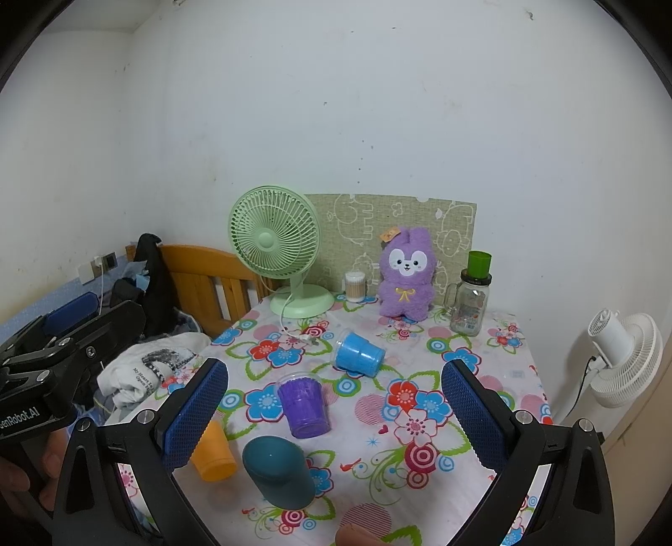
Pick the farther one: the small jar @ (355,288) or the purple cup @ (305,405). The small jar.
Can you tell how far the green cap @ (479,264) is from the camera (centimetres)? About 47.1 cm.
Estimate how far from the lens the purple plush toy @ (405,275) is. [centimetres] About 58.0 cm.
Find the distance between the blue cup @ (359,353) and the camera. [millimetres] About 426 mm.
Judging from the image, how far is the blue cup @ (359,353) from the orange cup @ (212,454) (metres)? About 0.281 m.
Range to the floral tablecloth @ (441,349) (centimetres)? About 49.8 cm.
